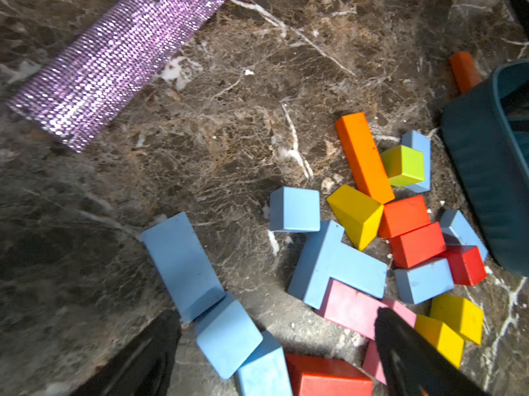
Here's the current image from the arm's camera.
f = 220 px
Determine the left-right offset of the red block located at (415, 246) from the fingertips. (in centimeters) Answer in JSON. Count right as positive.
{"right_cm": 14}
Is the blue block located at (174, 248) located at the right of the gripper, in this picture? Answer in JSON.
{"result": false}
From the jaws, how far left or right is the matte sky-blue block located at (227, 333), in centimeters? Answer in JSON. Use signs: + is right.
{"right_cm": -3}
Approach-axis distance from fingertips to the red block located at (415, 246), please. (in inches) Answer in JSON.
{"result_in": 4}
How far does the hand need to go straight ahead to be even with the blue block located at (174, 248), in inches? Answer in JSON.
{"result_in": 2}
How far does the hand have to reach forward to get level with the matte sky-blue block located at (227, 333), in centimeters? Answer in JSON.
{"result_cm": 2}
